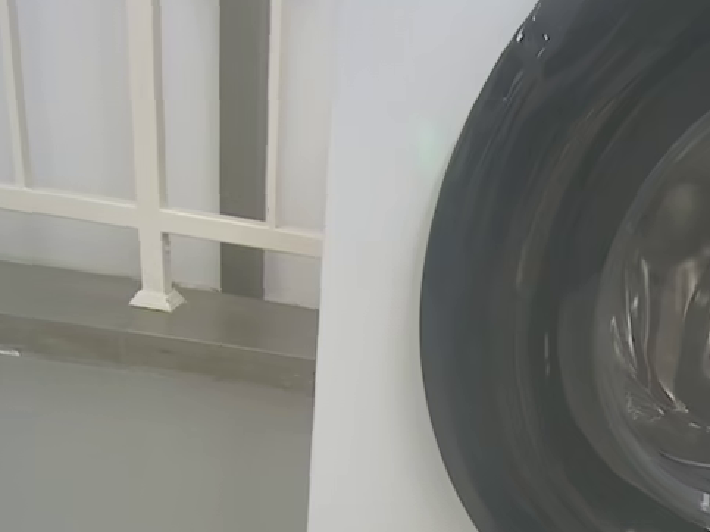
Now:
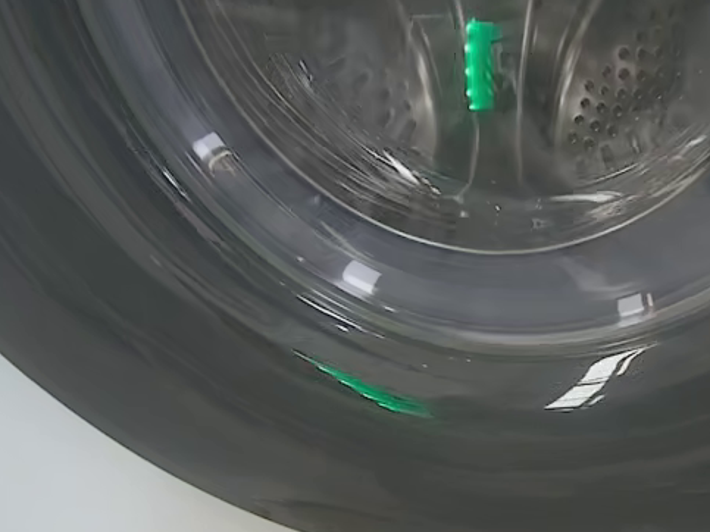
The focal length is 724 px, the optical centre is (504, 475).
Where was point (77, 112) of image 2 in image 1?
[570, 420]
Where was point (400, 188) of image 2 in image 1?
out of view
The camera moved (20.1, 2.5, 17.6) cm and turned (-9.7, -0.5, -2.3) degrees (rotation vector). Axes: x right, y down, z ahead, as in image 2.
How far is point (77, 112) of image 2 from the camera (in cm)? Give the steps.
Match in image 1: (570, 420)
Lens distortion: too large to triangulate
Depth by eye ~ 25.5 cm
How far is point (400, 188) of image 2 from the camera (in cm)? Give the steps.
Match in image 1: out of view, so can't triangulate
Depth by eye ~ 32.2 cm
